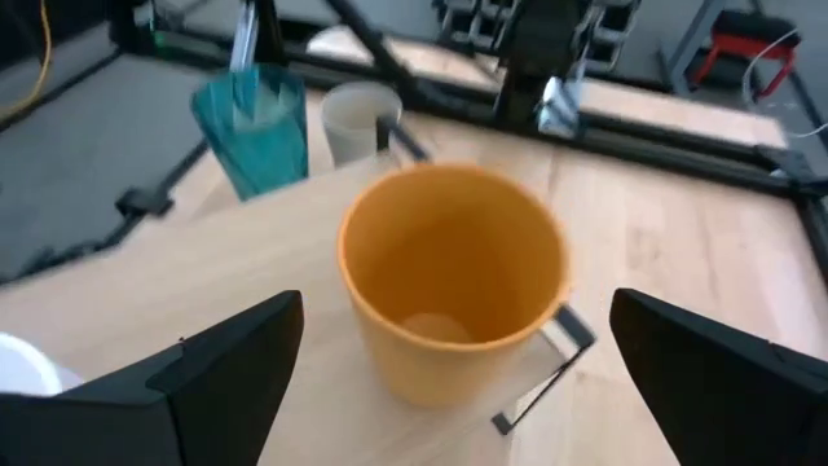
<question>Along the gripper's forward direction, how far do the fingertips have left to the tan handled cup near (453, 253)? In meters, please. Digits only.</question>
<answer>0.084</answer>
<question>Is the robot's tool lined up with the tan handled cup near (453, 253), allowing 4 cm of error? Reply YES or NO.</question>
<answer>YES</answer>
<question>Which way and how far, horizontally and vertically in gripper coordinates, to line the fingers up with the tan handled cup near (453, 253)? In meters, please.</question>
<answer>right: 0.007 / down: 0.020</answer>
